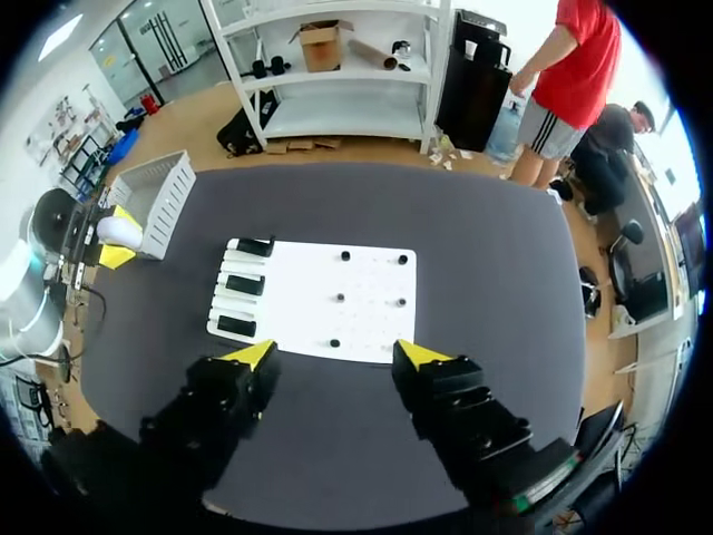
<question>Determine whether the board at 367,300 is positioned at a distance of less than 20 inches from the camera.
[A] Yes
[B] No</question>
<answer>A</answer>
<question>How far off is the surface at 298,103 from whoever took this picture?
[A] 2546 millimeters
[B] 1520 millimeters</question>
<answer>B</answer>
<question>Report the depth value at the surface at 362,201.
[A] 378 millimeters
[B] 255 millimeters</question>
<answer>A</answer>
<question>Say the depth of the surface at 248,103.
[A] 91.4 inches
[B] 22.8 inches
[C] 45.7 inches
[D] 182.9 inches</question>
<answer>C</answer>
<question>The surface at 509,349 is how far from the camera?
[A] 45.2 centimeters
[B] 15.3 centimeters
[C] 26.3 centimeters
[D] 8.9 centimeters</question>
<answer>C</answer>
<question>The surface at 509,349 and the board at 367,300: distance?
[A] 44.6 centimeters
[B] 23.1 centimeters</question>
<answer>B</answer>
